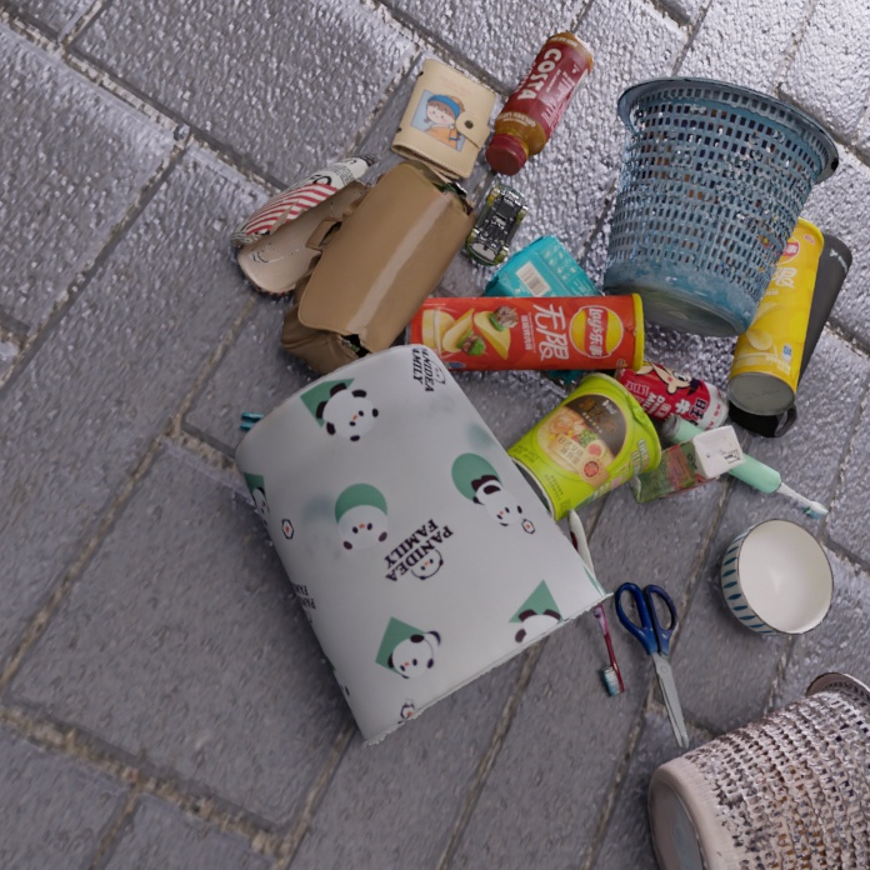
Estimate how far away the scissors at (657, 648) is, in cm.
106.0
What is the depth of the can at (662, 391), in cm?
116.2
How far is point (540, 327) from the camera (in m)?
1.018
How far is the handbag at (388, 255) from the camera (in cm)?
98.5
